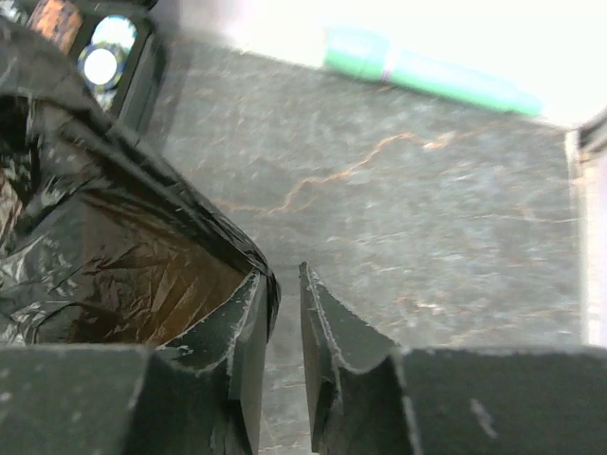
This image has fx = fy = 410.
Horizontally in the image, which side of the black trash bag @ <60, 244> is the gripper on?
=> right
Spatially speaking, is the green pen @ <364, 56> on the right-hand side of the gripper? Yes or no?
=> yes
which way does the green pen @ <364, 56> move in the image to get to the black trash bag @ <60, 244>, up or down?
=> down
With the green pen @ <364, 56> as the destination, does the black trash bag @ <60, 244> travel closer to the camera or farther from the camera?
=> farther
